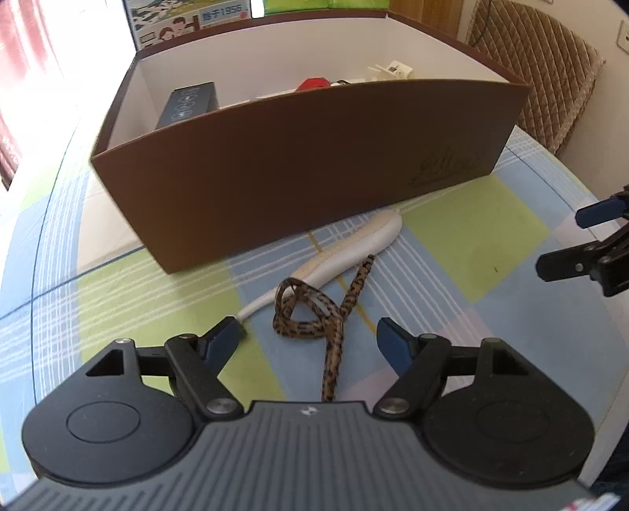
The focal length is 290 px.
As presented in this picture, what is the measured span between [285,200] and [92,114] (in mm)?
491

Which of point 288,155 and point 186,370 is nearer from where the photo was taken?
point 186,370

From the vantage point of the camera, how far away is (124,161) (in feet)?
0.405

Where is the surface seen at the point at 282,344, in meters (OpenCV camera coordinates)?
(-0.017, 0.061, 0.184)

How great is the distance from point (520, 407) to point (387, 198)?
205 millimetres

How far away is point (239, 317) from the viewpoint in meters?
0.191

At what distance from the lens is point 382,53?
356 millimetres

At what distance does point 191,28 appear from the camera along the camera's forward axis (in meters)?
0.353

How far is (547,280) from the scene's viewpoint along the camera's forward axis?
0.477 ft

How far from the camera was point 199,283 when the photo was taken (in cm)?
21.2

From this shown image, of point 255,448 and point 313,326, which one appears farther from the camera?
point 313,326

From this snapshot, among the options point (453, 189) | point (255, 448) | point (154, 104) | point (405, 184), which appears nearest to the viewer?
point (255, 448)

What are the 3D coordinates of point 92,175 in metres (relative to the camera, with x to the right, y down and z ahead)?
(-0.277, -0.096, 0.291)

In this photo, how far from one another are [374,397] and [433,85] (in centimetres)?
20.0

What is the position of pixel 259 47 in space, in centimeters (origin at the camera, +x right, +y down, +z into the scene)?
(-6.2, -25.4, 30.0)

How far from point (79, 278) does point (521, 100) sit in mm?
443

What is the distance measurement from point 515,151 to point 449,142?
0.638 ft

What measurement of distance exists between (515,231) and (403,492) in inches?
10.72

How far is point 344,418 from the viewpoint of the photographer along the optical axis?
2.23 inches

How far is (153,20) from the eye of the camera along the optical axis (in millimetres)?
300

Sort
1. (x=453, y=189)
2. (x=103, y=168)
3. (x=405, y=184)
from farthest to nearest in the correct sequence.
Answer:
(x=453, y=189) → (x=405, y=184) → (x=103, y=168)

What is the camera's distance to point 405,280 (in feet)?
0.679

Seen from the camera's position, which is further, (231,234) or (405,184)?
(405,184)
